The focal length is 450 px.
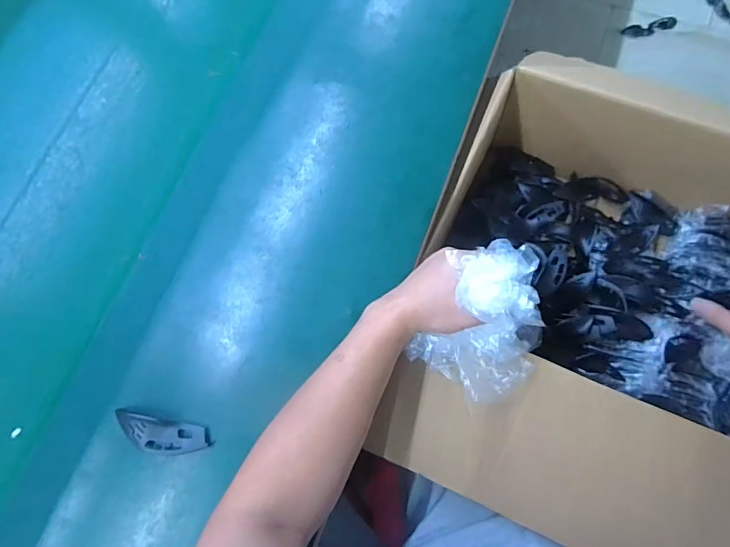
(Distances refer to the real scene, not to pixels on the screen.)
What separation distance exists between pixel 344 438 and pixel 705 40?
1595 mm

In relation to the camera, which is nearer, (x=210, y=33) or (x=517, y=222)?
(x=210, y=33)

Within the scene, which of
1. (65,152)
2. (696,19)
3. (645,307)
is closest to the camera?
(65,152)

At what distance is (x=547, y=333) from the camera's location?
0.649 metres

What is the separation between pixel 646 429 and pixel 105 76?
2.495 ft

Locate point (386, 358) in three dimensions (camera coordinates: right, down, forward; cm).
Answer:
(2.2, 8.3, 43.7)

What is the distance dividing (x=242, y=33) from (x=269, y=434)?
50.8cm

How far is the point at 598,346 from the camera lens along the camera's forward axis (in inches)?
25.36

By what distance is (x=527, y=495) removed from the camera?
490 millimetres

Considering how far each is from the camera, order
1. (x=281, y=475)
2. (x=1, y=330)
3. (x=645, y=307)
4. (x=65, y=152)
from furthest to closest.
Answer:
(x=645, y=307) → (x=65, y=152) → (x=1, y=330) → (x=281, y=475)

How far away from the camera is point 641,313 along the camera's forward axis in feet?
2.080

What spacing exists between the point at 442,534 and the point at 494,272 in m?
0.333

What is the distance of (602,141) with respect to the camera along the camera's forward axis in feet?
2.159

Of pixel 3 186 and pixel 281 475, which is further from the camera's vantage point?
pixel 3 186

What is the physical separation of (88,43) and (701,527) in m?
0.912

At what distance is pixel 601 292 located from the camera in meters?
0.660

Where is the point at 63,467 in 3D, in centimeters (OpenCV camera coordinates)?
(-30.4, 19.7, 46.6)

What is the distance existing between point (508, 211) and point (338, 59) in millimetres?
340

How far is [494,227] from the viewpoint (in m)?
0.683

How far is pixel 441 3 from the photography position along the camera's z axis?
60.4cm

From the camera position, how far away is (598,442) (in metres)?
0.474

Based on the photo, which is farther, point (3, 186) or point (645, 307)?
point (645, 307)

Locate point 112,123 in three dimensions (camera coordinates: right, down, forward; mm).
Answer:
(-312, -186, 571)
